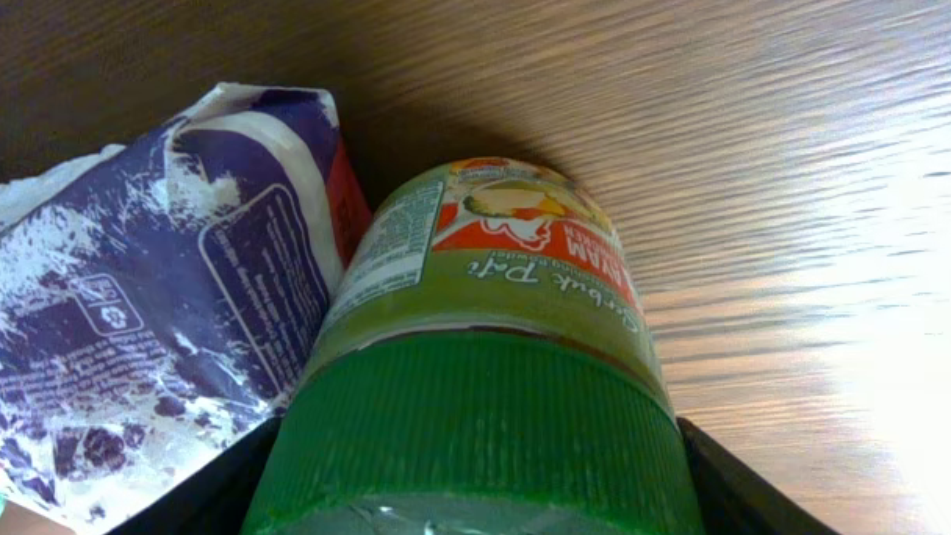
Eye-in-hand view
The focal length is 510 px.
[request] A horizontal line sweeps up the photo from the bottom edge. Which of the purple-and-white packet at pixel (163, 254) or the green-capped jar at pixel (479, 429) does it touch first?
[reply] the green-capped jar
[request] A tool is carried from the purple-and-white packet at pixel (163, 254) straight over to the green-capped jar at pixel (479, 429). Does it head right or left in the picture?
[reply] right
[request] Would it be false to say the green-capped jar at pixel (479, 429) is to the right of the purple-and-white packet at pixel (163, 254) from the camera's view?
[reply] no
